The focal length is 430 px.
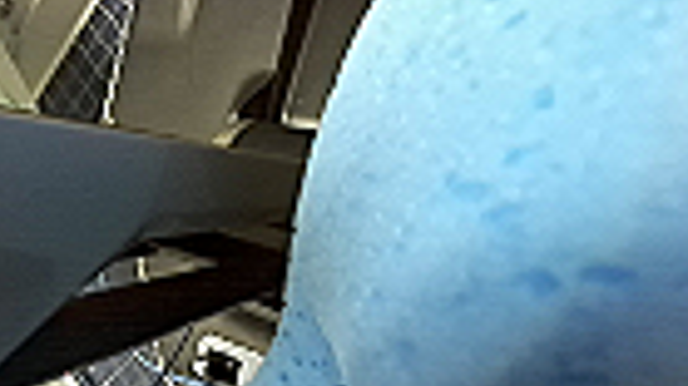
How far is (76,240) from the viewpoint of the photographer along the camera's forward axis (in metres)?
0.112

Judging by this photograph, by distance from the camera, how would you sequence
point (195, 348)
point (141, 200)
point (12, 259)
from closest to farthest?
1. point (12, 259)
2. point (141, 200)
3. point (195, 348)

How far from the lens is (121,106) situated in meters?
0.523

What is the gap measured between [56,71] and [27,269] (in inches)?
43.30

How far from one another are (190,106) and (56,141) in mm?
407

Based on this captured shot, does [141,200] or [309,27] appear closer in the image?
[141,200]

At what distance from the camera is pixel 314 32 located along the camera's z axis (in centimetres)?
47.9

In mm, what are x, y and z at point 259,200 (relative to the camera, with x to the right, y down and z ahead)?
(-35, 3, 177)

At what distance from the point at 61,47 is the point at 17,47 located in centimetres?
9.0

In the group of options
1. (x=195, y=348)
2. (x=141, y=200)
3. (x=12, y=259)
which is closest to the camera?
(x=12, y=259)

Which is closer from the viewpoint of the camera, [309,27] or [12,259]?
[12,259]

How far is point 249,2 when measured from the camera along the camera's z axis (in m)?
0.474

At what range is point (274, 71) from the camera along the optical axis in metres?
0.456

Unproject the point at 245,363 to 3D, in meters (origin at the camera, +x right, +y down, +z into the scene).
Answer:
(-0.101, 0.174, 0.432)

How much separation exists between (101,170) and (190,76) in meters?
0.413

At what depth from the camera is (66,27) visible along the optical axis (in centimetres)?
95.9

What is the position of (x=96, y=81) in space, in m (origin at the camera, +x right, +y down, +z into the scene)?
(-0.547, -0.246, 0.943)

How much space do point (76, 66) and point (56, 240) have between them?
1.051m

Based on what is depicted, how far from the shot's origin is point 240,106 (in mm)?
456

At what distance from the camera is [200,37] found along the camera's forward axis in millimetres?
492

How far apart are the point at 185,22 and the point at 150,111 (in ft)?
0.364

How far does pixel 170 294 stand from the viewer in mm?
171

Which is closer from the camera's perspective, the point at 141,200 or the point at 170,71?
the point at 141,200
